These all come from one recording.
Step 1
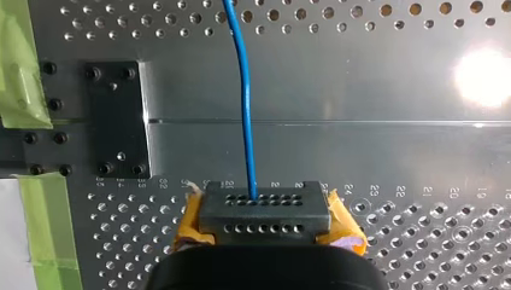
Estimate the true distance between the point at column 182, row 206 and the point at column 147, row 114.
3 inches
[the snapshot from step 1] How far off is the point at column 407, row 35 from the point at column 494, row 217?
6 inches
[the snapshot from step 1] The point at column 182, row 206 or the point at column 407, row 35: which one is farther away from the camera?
the point at column 182, row 206
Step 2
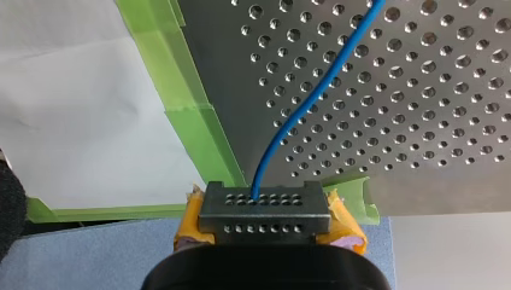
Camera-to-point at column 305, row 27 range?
9 inches
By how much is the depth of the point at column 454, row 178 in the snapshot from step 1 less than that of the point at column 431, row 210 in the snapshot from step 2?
2 inches
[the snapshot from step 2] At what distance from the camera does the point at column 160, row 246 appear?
18 inches
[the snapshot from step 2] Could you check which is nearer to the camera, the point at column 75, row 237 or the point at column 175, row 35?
the point at column 175, row 35
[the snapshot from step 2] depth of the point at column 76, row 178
16 inches
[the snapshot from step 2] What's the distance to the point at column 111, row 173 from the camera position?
15 inches
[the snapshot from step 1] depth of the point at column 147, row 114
12 inches
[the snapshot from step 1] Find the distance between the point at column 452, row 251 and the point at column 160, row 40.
11 inches
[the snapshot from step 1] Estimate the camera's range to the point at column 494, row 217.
11 inches
